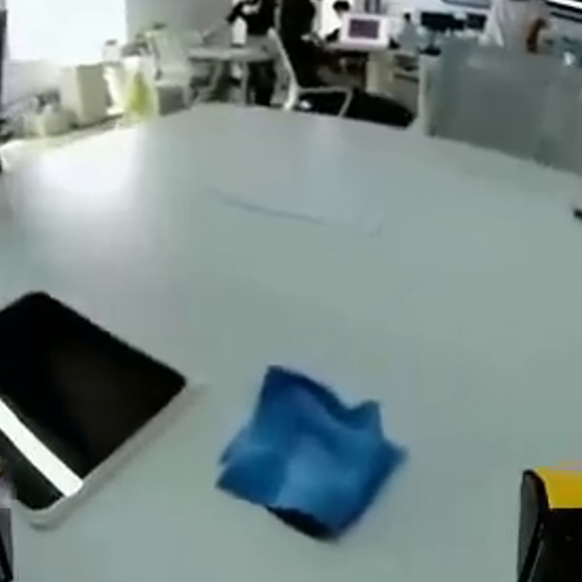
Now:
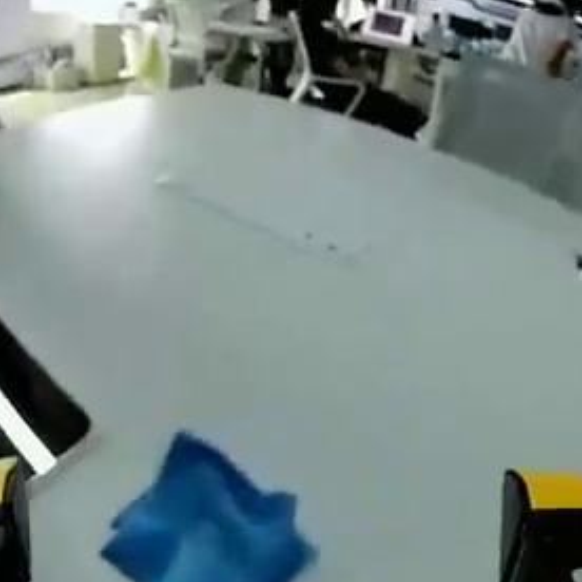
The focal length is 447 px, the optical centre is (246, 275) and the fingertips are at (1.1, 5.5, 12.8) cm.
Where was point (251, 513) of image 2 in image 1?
[345, 421]
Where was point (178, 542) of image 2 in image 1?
[285, 460]
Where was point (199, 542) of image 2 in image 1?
[304, 456]
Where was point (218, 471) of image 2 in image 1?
[310, 393]
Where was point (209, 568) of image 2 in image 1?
[319, 474]
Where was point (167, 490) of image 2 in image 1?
[266, 418]
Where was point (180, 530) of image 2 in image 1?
[284, 450]
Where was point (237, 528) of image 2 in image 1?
[336, 436]
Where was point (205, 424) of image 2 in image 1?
[285, 360]
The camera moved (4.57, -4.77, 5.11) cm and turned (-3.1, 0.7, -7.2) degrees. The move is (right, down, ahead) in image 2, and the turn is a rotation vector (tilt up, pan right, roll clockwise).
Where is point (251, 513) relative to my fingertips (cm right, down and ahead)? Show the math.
In image 1: (345, 421)
Lens distortion: too large to triangulate
Depth by eye ≈ 22.7 cm
Right of the camera ≈ 0.3 cm
Down from the camera ≈ 13.5 cm
Offset = (right, down, depth) − fingertips = (0.3, 13.5, 22.7) − (1.1, 5.5, 12.8) = (-0.8, 8.0, 9.9) cm
Is that point where the fingertips would close? no
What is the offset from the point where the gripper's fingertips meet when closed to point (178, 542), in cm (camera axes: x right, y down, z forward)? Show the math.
In image 1: (285, 460)
Lens distortion: too large to triangulate
Depth by eye ≈ 21.7 cm
Right of the camera ≈ -3.9 cm
Down from the camera ≈ 15.1 cm
Offset = (right, down, depth) − fingertips = (-3.9, 15.1, 21.7) − (1.1, 5.5, 12.8) = (-5.0, 9.6, 8.9) cm
Is that point where the fingertips would close? no
